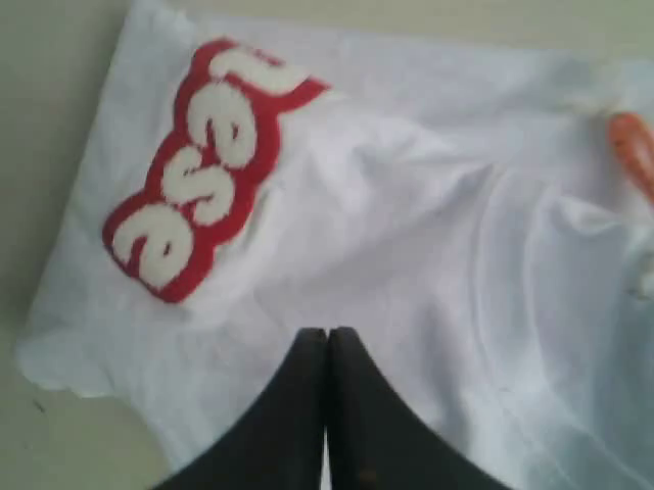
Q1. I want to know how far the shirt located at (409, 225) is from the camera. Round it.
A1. around 10 inches

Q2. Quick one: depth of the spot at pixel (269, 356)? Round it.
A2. around 11 inches

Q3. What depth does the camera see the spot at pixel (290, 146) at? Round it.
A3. around 10 inches

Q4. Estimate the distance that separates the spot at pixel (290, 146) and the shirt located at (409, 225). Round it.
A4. around 3 inches

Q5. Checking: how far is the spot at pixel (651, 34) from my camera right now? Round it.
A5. around 9 inches

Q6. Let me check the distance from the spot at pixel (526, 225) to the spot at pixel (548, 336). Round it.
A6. around 2 inches

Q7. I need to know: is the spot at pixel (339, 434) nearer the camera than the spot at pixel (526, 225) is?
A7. yes

